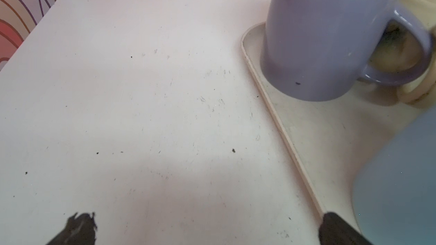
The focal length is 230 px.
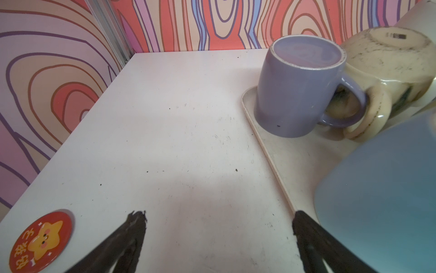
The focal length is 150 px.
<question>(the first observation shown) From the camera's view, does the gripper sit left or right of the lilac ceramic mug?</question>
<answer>left</answer>
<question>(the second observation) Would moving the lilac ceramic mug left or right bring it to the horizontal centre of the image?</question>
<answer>left</answer>
